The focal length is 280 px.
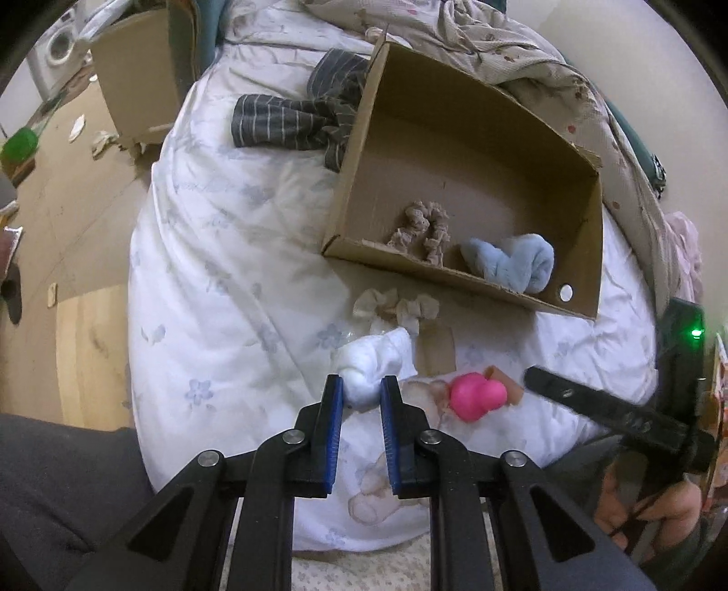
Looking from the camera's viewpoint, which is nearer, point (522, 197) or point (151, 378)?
point (151, 378)

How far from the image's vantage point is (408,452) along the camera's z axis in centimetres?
7.6

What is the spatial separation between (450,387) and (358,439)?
9.9 cm

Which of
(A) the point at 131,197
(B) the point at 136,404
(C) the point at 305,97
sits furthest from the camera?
(A) the point at 131,197

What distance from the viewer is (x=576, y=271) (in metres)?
0.257

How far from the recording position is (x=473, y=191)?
0.285 metres

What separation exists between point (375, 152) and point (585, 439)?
0.476 meters

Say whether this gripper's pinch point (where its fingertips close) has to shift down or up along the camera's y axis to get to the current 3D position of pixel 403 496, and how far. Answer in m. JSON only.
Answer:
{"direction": "down", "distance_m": 0.019}

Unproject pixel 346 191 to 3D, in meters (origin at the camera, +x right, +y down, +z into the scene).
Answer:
(-0.008, -0.070, 0.156)

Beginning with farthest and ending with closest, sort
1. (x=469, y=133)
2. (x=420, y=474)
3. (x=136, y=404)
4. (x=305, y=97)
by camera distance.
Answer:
(x=305, y=97) → (x=469, y=133) → (x=136, y=404) → (x=420, y=474)

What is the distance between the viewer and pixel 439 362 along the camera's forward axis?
24.5 cm

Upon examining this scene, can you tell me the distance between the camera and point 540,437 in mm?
258

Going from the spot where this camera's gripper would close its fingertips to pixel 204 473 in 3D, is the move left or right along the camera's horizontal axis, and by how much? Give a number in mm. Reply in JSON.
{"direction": "left", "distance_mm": 44}

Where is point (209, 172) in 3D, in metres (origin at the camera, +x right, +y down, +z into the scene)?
(-0.157, -0.142, 0.235)

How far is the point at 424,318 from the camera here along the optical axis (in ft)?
0.797

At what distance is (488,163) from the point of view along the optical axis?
29.0cm

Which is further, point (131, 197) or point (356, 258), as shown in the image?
point (131, 197)

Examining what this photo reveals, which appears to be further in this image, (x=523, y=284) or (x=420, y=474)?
(x=523, y=284)

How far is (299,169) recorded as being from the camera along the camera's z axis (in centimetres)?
26.7

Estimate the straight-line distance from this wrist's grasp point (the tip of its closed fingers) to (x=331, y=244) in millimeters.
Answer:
100

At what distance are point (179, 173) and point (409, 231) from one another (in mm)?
251

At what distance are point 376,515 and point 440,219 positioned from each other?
28.5cm

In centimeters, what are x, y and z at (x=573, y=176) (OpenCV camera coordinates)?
(26.7, -16.8, 24.7)

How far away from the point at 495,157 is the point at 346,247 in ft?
0.827

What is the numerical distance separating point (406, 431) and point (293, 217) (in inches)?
8.65

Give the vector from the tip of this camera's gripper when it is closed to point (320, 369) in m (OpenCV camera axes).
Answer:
(-0.032, 0.013, 0.087)

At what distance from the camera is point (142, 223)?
21.1 centimetres
